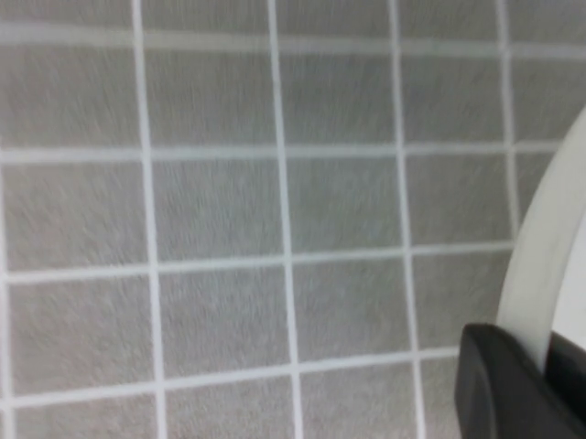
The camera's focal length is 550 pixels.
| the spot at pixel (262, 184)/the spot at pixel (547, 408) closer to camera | The spot at pixel (547, 408) |
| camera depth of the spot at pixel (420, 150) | 216 millimetres |
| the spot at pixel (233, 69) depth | 202 millimetres |
